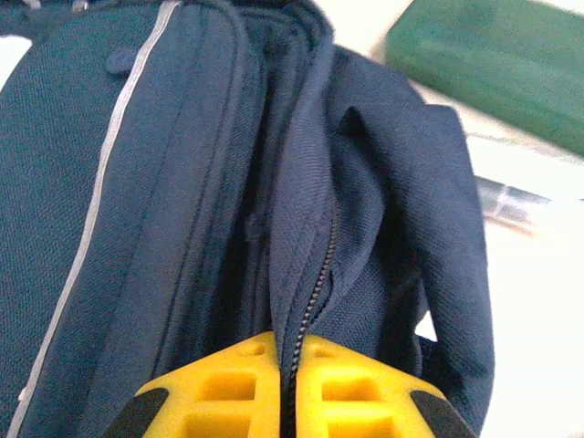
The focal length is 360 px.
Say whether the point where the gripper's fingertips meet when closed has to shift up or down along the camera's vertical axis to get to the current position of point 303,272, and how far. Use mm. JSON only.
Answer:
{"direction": "up", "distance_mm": 23}

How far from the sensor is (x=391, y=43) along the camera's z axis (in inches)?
9.19

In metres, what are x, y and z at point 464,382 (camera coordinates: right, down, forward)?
(0.047, 0.043, 0.094)

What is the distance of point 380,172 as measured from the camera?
11.2 cm

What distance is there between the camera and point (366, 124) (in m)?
0.114

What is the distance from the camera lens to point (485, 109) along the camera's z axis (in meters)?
0.222

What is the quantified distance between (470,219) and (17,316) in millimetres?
171

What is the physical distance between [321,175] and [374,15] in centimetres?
23.7

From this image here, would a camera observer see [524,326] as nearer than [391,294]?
No

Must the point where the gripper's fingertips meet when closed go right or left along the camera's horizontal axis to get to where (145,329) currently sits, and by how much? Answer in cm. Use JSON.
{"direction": "left", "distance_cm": 4.7}

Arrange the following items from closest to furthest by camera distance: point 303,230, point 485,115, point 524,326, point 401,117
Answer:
1. point 303,230
2. point 401,117
3. point 524,326
4. point 485,115

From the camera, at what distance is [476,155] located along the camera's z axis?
0.659 feet

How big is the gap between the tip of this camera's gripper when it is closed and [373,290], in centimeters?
3.5

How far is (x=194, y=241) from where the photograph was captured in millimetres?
122

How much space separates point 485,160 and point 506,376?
114 millimetres

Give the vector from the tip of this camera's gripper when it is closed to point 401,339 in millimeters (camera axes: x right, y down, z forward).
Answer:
(36, 4, 21)

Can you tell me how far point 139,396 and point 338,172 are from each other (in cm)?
8.4

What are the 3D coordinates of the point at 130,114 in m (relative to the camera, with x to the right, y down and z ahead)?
(-0.066, -0.046, 0.152)

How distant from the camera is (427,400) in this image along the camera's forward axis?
61mm

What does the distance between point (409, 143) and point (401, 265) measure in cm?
3.8

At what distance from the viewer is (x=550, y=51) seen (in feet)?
0.684

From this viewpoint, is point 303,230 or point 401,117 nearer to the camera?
point 303,230

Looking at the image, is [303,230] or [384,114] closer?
[303,230]

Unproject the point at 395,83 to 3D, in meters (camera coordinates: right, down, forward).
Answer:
(0.044, -0.056, 0.144)

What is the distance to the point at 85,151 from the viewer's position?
16.4cm

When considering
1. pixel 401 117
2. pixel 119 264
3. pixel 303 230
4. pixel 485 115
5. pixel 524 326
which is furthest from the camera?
pixel 485 115
